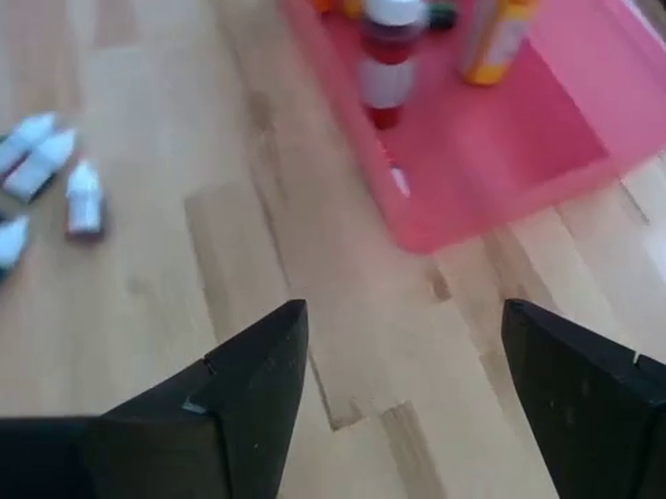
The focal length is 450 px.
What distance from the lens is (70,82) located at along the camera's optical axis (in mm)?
309

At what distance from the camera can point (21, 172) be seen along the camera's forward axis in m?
0.27

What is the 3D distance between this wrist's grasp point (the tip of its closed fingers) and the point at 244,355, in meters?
0.05

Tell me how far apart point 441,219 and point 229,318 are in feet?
0.45

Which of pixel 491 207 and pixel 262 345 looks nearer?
pixel 262 345

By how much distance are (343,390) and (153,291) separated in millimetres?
117

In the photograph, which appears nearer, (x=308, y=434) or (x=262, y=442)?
(x=262, y=442)

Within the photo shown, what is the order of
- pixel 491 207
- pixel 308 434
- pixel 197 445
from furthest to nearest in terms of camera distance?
pixel 491 207
pixel 308 434
pixel 197 445

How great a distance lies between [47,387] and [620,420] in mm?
257

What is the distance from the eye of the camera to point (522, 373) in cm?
9.2

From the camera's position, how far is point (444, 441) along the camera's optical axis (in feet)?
0.74

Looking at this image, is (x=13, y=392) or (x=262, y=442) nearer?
(x=262, y=442)

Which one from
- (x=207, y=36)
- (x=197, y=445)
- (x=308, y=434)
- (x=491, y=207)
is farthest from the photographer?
(x=207, y=36)

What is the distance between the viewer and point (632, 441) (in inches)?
2.36

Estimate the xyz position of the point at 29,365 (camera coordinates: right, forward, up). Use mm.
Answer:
(-153, 241, -59)

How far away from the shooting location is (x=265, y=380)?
0.08 m

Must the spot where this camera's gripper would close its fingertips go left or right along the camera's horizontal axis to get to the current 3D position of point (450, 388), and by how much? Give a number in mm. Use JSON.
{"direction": "right", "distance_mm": 43}

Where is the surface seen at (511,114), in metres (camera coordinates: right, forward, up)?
(0.124, 0.304, 0.094)

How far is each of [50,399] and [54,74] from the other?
0.21 meters

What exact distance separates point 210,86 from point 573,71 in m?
0.26

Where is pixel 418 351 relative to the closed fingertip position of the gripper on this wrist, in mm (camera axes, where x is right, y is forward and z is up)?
(27, 136, -37)

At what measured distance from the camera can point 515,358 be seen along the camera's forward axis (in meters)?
0.10

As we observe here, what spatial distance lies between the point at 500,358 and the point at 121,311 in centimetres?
20.7

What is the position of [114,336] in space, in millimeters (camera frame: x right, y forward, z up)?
(-114, 247, -45)

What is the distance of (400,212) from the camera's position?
243 mm

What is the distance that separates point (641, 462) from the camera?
0.06m

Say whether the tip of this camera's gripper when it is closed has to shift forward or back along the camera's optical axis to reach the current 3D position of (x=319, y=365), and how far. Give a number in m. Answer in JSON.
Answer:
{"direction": "forward", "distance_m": 0.134}
